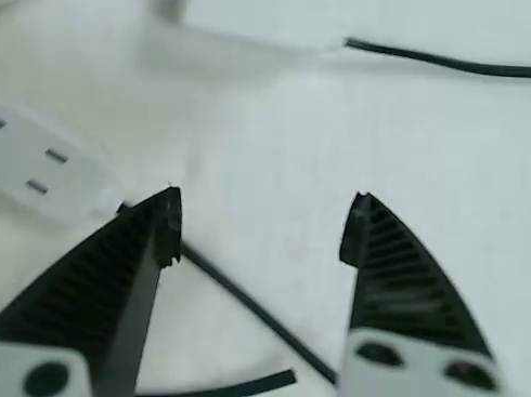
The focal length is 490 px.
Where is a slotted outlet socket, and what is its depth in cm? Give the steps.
Location: (27, 161)
Opposite edges: (17, 203), (61, 125)
Size in the image = sqrt((61 - 17)^2 + (203 - 125)^2) = 90 px
Real size ≈ 3.2 cm
Depth = focal length * real size / size in the image = 490 * 3.2 / 90 = 17.4 cm
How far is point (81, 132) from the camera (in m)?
0.177
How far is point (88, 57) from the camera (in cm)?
17.7
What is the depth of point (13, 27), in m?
0.175
